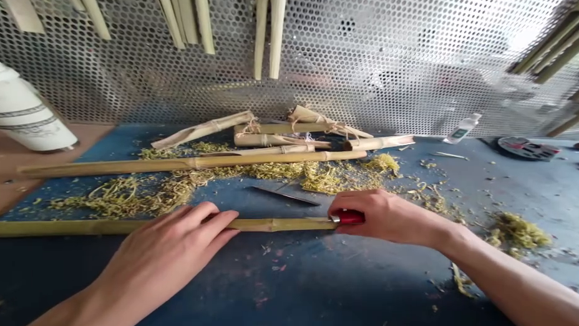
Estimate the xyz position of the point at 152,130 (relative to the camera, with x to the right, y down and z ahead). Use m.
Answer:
(-0.331, -0.103, 0.517)

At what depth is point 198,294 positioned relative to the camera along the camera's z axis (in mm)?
207

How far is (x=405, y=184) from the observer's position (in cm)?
39.7

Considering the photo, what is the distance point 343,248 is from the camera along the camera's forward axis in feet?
0.862

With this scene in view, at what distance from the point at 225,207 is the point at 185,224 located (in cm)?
10.8

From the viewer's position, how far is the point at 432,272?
23.5 centimetres

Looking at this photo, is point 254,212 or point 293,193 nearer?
point 254,212

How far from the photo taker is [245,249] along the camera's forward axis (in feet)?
0.838

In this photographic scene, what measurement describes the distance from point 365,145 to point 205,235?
42.3 cm

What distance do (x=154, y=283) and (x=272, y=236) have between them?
0.139 m

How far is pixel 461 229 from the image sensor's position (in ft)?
0.665

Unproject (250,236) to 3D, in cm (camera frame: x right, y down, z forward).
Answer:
(-5.5, 13.7, 27.0)

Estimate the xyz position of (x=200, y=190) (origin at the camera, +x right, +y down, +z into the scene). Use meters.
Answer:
(-0.152, 0.064, 0.347)

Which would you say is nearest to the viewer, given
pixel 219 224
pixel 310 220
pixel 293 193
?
pixel 219 224

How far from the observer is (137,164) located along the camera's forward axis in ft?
1.166

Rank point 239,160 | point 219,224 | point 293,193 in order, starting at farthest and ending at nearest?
point 239,160 > point 293,193 > point 219,224

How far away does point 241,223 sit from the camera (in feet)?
0.879

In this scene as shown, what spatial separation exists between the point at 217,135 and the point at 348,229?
423 mm

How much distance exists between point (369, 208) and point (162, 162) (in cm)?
35.5

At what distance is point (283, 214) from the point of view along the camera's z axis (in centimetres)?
31.6

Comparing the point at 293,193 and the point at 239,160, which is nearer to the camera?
the point at 293,193

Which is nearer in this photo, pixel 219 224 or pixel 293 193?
pixel 219 224

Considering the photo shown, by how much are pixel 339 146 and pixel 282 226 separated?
33.0 cm
